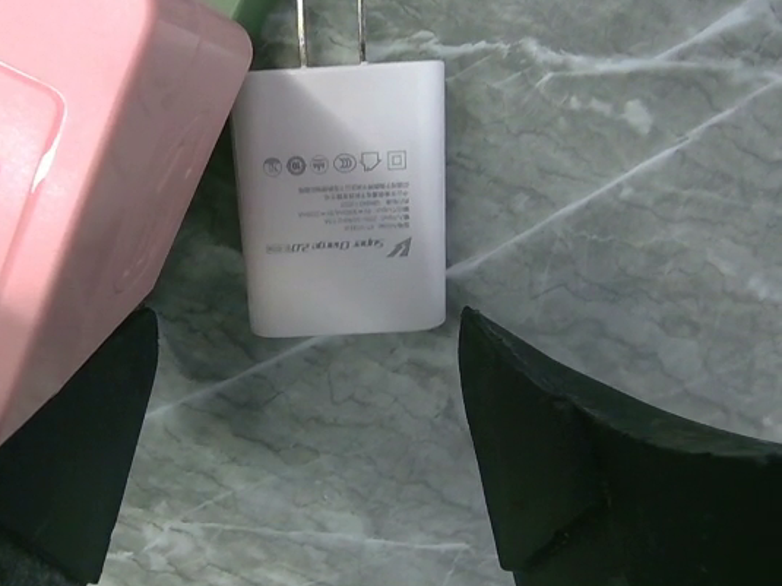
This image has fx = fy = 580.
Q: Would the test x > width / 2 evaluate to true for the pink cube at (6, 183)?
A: no
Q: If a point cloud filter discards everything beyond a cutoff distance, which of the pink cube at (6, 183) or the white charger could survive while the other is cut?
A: the pink cube
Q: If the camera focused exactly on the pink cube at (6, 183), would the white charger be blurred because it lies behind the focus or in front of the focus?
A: behind the focus
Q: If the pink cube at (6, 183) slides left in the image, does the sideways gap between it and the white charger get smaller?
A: no
